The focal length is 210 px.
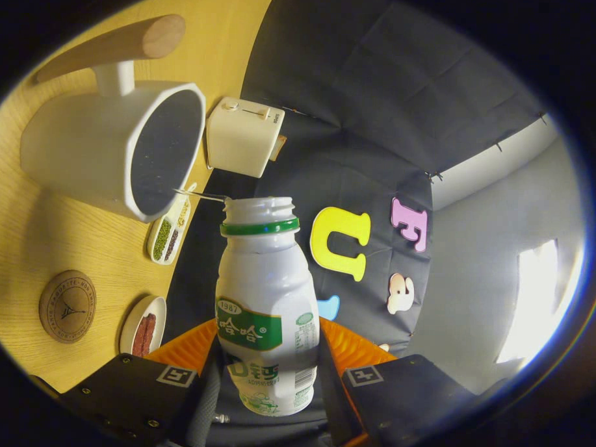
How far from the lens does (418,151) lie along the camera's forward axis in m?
1.027

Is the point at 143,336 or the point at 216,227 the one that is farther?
the point at 216,227

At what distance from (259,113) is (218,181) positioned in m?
0.415

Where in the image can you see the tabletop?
(41, 239)

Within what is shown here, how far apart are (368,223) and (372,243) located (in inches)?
4.41

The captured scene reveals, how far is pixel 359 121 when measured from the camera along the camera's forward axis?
3.019ft

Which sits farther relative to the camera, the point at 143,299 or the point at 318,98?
the point at 318,98

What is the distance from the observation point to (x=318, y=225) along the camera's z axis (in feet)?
2.839

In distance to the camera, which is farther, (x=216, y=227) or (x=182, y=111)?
(x=216, y=227)

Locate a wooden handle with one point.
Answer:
(112, 44)

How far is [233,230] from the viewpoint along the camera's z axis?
91 millimetres

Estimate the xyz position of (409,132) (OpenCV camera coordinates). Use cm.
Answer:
(60.0, -54.7, 91.5)

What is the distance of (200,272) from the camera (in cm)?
65.4

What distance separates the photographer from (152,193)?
0.105 metres

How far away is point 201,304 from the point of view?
62.4 centimetres

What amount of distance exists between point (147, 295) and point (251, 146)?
1.401 feet

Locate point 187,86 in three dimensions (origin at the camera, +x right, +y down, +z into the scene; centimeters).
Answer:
(-4.9, -7.7, 7.0)

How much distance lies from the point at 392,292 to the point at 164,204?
1.062 m

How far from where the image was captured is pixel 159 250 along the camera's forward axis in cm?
33.2

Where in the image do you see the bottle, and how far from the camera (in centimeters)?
(266, 310), 8.4 centimeters
